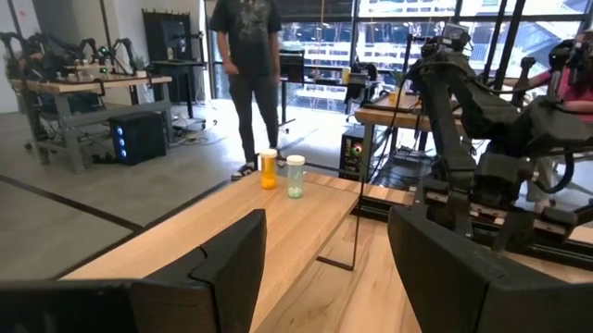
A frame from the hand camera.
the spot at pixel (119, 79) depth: 3.12 meters
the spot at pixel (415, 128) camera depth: 1.81 meters
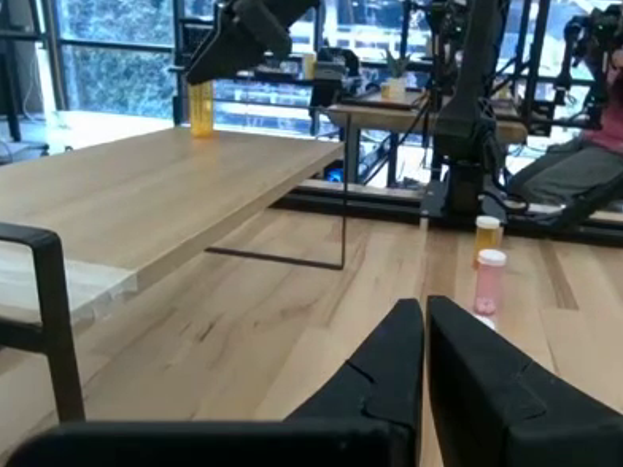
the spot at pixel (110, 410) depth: 0.37 meters
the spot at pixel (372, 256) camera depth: 0.64 meters
